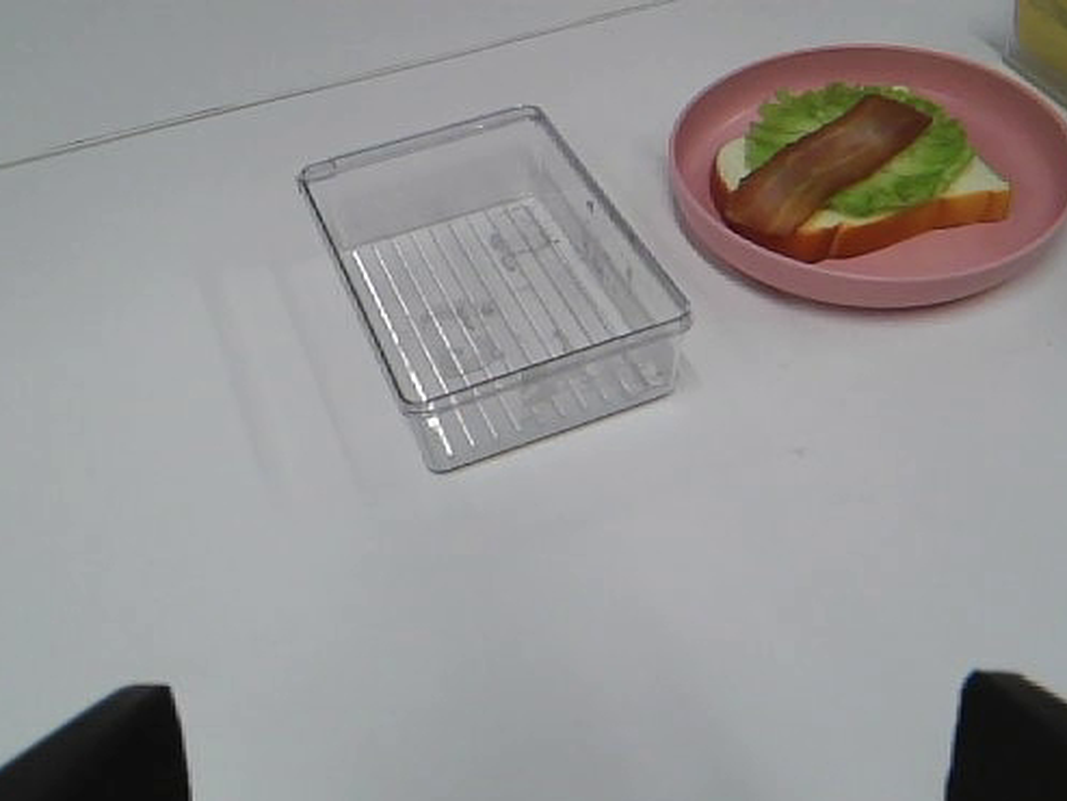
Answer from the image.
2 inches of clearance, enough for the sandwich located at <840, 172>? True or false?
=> False
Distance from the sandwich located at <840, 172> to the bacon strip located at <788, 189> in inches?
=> 1.2 inches
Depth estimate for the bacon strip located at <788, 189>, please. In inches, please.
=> 21.3 inches
